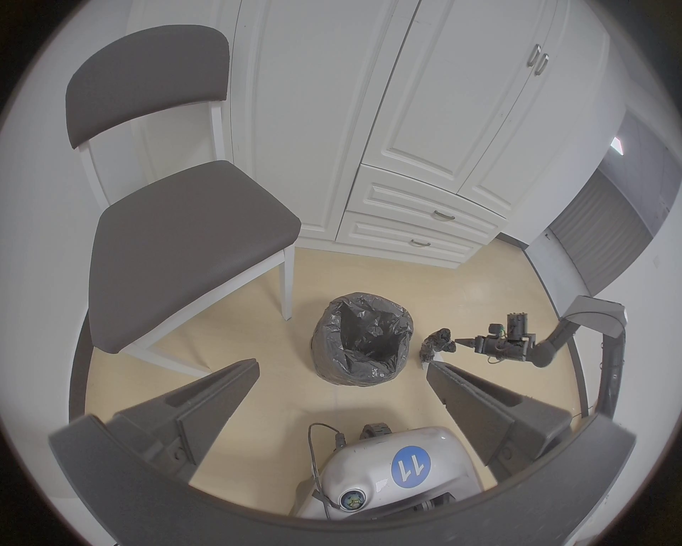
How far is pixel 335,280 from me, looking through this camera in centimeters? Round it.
Around 79 centimeters.
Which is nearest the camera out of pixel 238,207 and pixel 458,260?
Pixel 238,207.
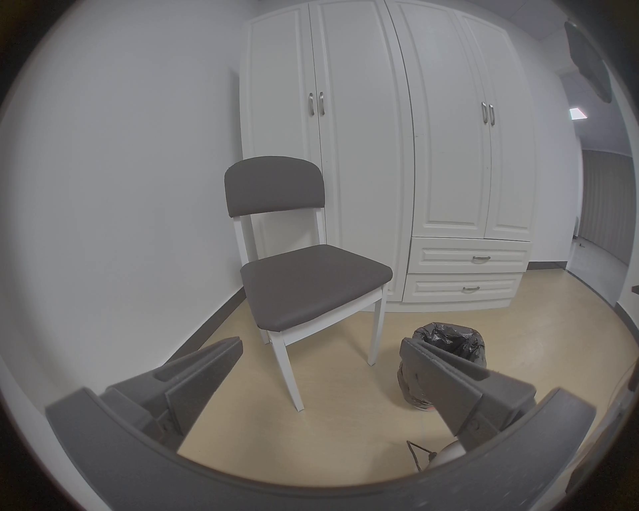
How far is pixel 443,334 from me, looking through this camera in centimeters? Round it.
Around 45 centimeters.
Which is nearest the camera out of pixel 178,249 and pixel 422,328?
Pixel 422,328.
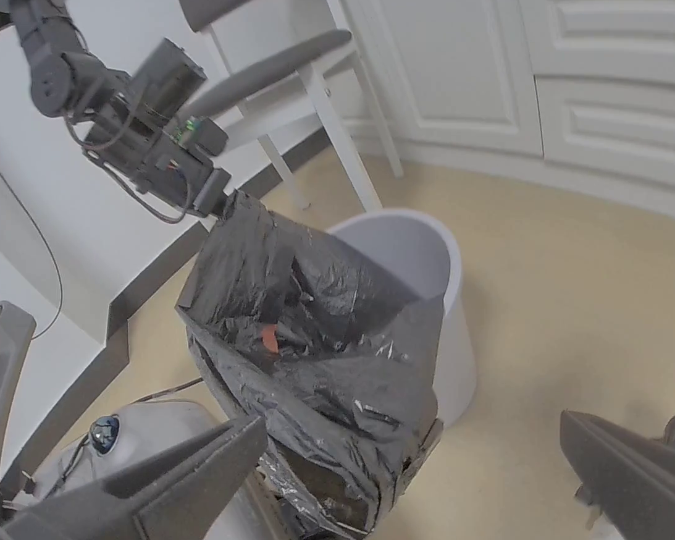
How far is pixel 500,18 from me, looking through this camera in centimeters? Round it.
Around 41 centimeters.
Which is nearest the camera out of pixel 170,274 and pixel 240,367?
Pixel 240,367.
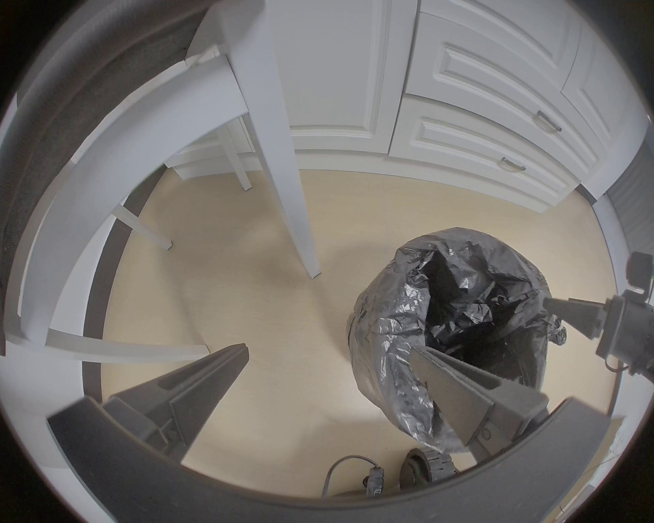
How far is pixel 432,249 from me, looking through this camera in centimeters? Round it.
Around 15 centimeters.
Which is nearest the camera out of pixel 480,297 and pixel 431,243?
Pixel 431,243.
